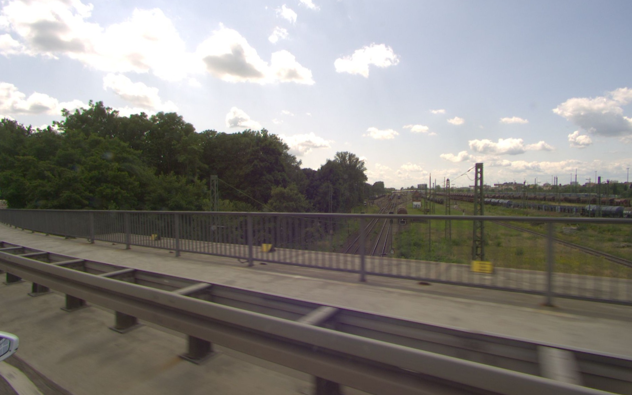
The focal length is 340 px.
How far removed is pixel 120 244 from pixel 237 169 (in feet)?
196

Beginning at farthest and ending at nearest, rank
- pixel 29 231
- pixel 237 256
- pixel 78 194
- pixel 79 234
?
pixel 78 194 > pixel 29 231 > pixel 79 234 > pixel 237 256

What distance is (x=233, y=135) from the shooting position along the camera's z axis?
69.3 metres

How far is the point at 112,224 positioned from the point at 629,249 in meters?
69.1

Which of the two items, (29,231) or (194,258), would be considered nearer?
(194,258)

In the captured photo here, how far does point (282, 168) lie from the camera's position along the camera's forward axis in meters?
73.2

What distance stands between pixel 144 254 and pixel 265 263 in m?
3.55

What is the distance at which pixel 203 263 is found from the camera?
6.86 meters

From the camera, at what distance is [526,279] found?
118ft

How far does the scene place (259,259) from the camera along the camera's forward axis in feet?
20.5

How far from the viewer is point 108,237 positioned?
32.4 ft

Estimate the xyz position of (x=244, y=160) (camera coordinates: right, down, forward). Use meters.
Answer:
(-13.73, -6.78, 64.66)

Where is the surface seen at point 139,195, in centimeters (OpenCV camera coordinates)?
(-2458, -25, 4716)

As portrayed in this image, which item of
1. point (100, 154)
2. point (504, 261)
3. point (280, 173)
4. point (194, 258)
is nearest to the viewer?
point (194, 258)

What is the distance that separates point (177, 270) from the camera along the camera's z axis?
6.36m

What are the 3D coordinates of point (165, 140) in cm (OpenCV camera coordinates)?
(-2596, -936, 5837)

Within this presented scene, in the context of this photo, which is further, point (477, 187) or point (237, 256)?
point (477, 187)

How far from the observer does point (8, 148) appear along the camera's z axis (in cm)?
3783

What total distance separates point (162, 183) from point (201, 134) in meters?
27.9

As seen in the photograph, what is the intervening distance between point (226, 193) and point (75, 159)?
90.0ft

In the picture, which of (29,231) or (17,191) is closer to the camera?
(29,231)

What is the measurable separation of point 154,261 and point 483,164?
730 inches

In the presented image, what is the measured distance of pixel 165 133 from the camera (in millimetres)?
60365
